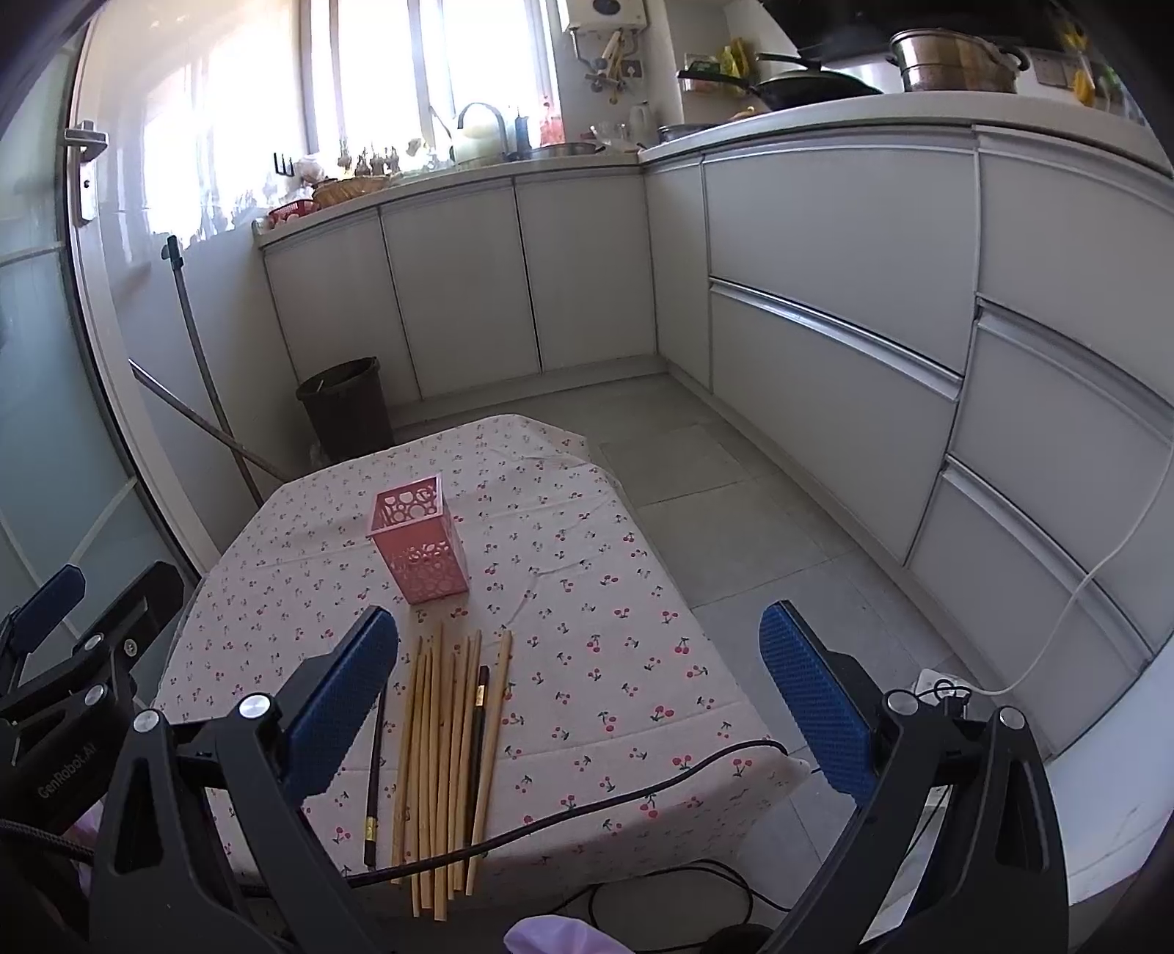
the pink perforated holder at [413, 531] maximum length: 121 millimetres
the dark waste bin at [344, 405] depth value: 1070 millimetres
